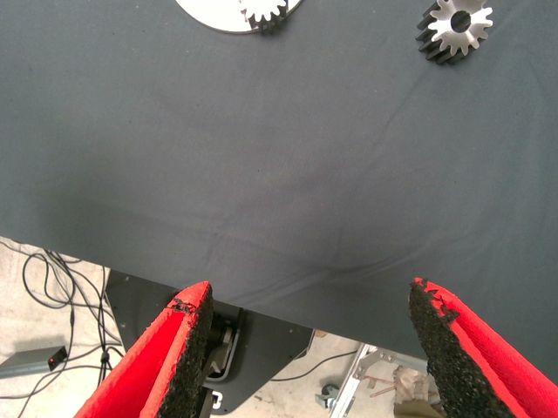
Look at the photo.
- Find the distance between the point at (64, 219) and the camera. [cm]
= 32
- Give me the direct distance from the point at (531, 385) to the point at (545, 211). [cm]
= 34
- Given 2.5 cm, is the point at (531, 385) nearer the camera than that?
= No.
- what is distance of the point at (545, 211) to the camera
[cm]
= 33
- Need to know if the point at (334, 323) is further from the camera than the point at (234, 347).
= No.
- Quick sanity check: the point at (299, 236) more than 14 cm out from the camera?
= Yes.
